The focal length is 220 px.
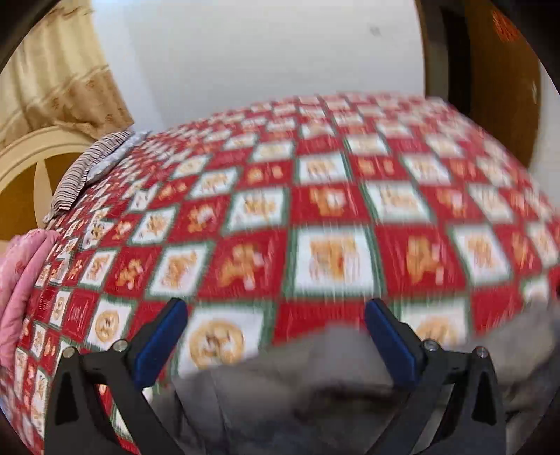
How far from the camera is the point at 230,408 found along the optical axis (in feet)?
0.356

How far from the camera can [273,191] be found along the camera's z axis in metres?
0.320

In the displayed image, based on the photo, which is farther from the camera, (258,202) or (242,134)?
(242,134)

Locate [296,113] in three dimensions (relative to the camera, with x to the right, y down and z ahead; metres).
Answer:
(0.073, -0.406, 0.608)

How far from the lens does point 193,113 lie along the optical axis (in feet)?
5.513

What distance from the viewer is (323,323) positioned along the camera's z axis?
0.557 feet

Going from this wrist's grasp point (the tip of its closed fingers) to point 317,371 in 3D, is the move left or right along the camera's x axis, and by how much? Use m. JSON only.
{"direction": "right", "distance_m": 0.028}

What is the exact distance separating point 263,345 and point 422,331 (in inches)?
5.54

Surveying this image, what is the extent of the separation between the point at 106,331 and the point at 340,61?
1997 mm

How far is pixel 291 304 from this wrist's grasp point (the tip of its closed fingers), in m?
0.064

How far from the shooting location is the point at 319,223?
9.83 inches

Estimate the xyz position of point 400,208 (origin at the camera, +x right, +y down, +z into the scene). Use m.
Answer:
(0.164, -0.039, 0.242)

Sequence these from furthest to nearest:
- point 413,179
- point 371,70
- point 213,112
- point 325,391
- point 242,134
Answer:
point 213,112 → point 371,70 → point 242,134 → point 413,179 → point 325,391

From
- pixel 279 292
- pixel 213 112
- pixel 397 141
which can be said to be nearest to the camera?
pixel 279 292

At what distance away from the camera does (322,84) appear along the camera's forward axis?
4.595 feet

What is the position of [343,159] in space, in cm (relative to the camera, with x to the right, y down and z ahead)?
(12.4, -14.1, 34.8)

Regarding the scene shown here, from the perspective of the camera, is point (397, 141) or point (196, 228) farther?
point (397, 141)

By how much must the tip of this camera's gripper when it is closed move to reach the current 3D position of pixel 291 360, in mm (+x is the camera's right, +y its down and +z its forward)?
(12, 48, 1)

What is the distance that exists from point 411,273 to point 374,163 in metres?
0.221

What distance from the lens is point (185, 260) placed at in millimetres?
271

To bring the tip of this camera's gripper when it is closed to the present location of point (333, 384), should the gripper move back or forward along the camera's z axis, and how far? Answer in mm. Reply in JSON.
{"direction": "back", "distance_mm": 26}

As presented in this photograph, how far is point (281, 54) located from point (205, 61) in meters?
0.647

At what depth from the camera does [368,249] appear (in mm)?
210

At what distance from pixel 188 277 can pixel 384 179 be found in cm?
31.0

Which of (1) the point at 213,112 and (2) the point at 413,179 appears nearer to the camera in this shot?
(2) the point at 413,179

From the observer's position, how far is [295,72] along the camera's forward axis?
4.441 feet

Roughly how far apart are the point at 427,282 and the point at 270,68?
1.853 meters
